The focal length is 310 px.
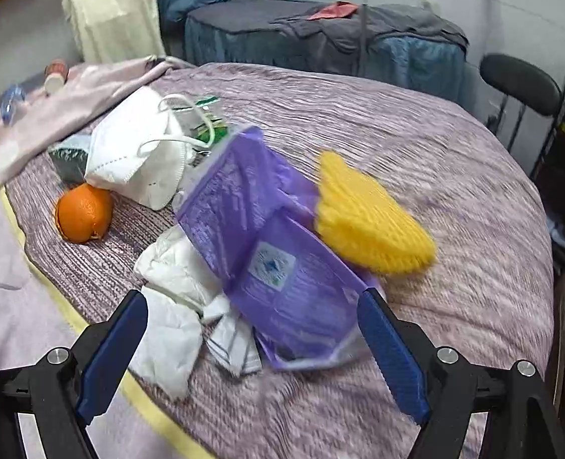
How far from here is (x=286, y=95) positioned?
38.1 centimetres

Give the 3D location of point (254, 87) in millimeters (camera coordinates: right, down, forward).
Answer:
(-39, -211, 426)

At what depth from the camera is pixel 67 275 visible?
0.638 ft

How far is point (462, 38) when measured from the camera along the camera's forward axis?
785 mm

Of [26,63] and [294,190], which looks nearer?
[294,190]

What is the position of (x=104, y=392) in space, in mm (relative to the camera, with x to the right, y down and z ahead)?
(-47, 46, 66)

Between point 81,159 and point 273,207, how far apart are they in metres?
0.241

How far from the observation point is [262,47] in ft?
2.993

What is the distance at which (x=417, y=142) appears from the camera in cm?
27.0

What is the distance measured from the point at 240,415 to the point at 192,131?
25.2cm

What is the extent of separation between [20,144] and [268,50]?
0.789 metres

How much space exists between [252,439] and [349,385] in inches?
2.33

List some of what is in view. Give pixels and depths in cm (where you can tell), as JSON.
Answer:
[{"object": "purple plastic package", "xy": [267, 251], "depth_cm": 15.6}, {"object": "yellow foam net", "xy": [373, 224]}]

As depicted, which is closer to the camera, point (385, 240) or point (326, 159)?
point (385, 240)

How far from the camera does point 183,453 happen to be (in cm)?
11.7

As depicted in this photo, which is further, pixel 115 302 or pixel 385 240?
pixel 115 302

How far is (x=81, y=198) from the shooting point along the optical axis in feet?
0.722

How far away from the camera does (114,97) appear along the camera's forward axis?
1.639 feet
